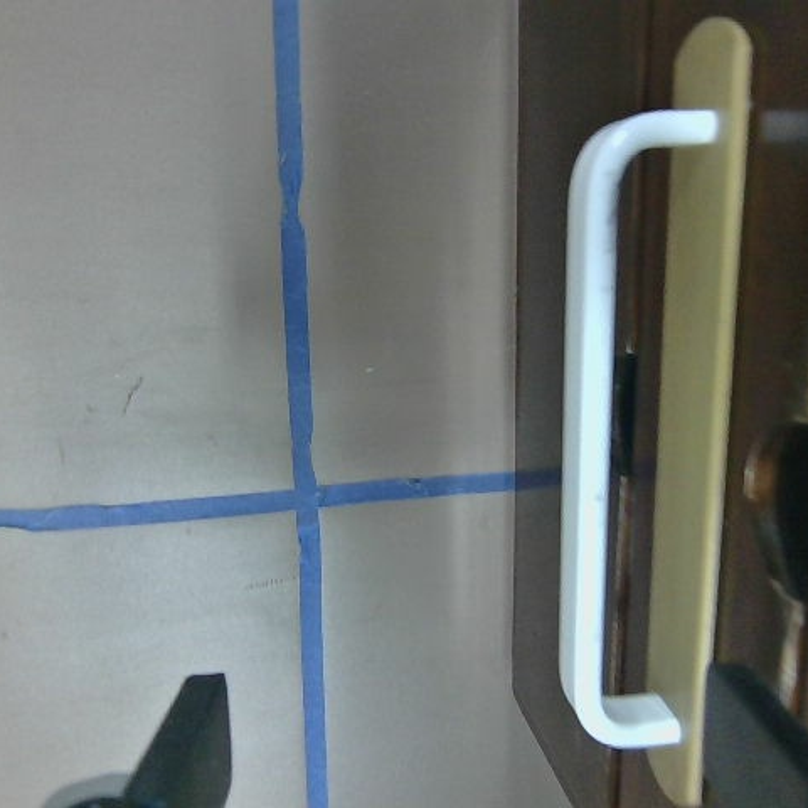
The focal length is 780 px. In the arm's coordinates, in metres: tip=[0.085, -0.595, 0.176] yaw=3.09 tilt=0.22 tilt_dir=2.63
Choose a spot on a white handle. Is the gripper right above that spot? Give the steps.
White handle: pixel (625, 722)
Spot straight below the gripper: (345, 449)
Gap right in the picture ≈ 0.059 m
Gap up in the picture ≈ -0.044 m
Picture right, in the arm's axes = (cos(yaw), sin(yaw)) = (cos(3.09), sin(3.09)) = (-0.999, 0.052)
Picture up, in the arm's axes = (-sin(yaw), cos(yaw)) = (-0.052, -0.999)
Move = gap right × picture right + gap up × picture up = 0.059 × (-0.999, 0.052) + (-0.044) × (-0.052, -0.999) = (-0.057, 0.047) m
New position = tip + move = (0.085, -0.595) + (-0.057, 0.047) = (0.028, -0.548) m
Length of the move = √((-0.057)² + 0.047²) = 0.074 m
Lined up (within 0.02 m)? 0.074 ≥ 0.02, so no
